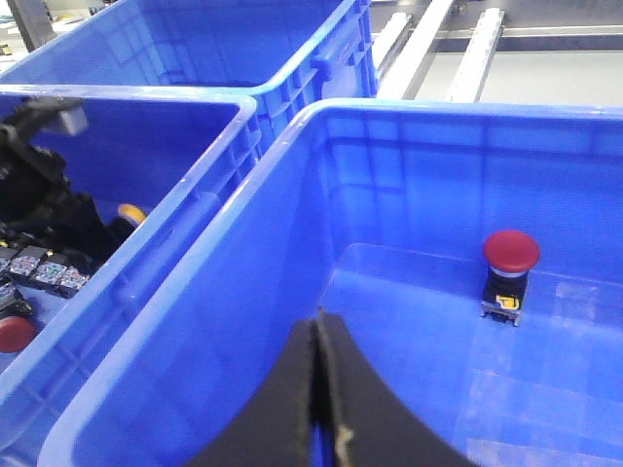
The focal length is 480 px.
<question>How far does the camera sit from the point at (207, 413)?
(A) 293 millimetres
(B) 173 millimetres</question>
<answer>A</answer>
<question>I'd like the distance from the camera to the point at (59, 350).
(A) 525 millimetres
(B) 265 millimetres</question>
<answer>B</answer>
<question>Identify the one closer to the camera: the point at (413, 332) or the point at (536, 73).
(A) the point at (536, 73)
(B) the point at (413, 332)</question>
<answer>B</answer>
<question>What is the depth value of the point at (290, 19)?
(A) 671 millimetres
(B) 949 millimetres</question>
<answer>A</answer>
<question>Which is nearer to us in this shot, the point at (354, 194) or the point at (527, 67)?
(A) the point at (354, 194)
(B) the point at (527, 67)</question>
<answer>A</answer>
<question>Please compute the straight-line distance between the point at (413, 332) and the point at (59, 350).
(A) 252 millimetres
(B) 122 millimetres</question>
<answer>A</answer>
